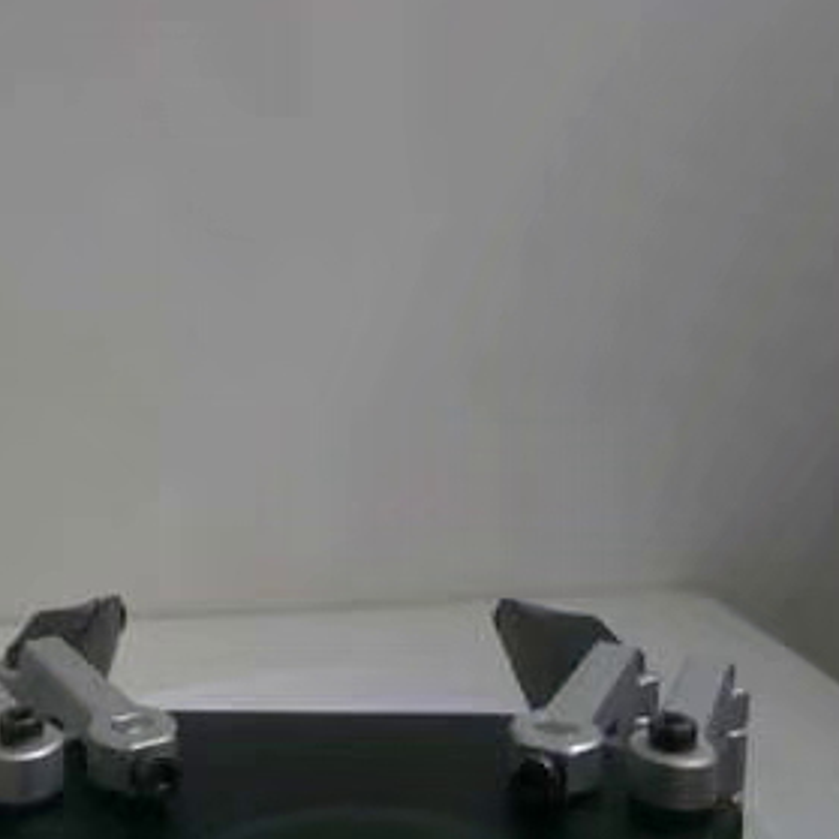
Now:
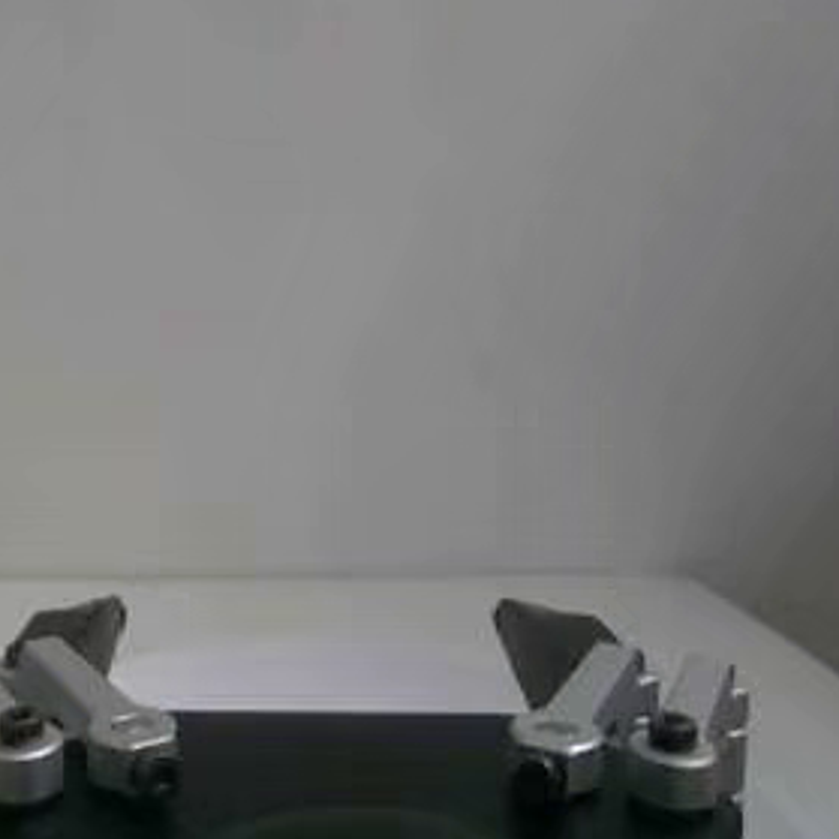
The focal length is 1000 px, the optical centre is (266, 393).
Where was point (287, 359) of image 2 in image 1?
[296, 400]
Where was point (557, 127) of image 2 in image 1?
[543, 166]
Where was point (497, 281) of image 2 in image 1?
[494, 315]
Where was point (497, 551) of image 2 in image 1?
[511, 575]
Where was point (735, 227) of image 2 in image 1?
[723, 250]
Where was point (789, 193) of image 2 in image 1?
[774, 215]
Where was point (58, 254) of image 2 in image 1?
[76, 312]
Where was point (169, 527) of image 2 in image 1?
[193, 565]
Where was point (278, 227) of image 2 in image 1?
[281, 275]
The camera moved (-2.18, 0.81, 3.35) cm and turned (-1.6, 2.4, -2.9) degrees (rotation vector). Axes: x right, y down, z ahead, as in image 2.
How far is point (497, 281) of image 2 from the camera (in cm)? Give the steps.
In image 1: (494, 315)
Lens distortion: small
Corrected for the turn = (494, 315) rotated by (1.6, -2.4, 2.9) degrees = (455, 298)
Disparity in x = 455 − 497 = -42 px
Pixels from centre = 455 − 266 = 189 px
Depth = (focal length × move right − pixels from centre × move ahead) ÷ disparity = (1000 × (-2.18) − 189 × 3.35) ÷ (-42) = (-2180 − 633.15) ÷ (-42) = -2813.15 ÷ (-42) = 67.0 cm
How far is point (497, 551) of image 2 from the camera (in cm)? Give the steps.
In image 1: (511, 575)
Lens distortion: small
Corrected for the turn = (511, 575) rotated by (1.6, -2.4, 2.9) degrees = (457, 556)
Disparity in x = 457 − 497 = -40 px
Pixels from centre = 457 − 266 = 191 px
Depth = (focal length × move right − pixels from centre × move ahead) ÷ disparity = (1000 × (-2.18) − 191 × 3.35) ÷ (-40) = (-2180 − 639.85) ÷ (-40) = -2819.85 ÷ (-40) = 70.5 cm
